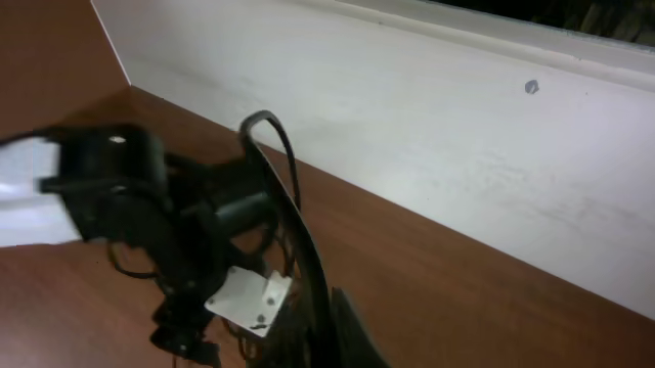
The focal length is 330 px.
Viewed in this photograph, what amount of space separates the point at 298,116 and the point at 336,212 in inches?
8.84

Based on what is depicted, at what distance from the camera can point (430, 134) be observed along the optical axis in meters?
0.579

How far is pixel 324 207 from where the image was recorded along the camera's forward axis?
72.3 centimetres

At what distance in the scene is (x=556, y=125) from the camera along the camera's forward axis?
0.461m

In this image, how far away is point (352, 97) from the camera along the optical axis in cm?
61.9

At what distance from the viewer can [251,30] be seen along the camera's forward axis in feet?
2.110

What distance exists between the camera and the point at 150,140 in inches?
10.43

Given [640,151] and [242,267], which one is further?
[640,151]

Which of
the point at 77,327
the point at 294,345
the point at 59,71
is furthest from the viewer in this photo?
the point at 59,71

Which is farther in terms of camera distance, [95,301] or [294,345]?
[95,301]

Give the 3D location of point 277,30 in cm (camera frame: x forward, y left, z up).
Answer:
(61.0, 8.6, 28.2)

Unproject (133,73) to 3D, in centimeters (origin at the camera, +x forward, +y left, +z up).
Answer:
(98.7, 57.2, 33.0)

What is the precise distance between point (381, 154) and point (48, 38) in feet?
2.864

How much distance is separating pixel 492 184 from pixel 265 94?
1.629 ft

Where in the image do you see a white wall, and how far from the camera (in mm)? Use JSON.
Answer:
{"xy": [409, 123], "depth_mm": 587}

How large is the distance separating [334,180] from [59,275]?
56.2cm

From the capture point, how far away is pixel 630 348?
0.541 meters

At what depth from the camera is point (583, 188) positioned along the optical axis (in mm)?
495
